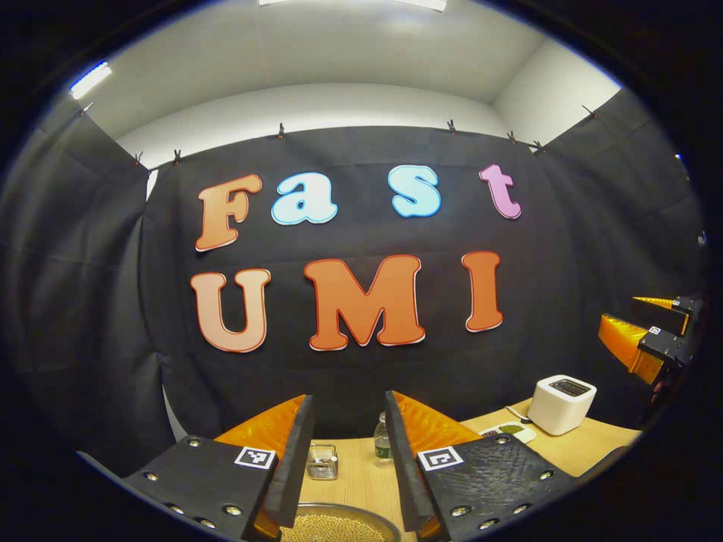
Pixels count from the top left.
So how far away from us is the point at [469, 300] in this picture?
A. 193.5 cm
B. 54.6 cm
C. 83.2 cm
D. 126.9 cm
B. 54.6 cm
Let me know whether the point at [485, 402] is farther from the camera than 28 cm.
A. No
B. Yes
B. Yes
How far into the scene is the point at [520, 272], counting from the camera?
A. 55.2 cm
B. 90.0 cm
A. 55.2 cm
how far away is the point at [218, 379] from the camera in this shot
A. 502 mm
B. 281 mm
A. 502 mm
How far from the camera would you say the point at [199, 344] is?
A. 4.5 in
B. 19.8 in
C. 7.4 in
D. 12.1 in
B. 19.8 in
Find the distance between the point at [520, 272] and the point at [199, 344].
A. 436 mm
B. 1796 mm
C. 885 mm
C. 885 mm
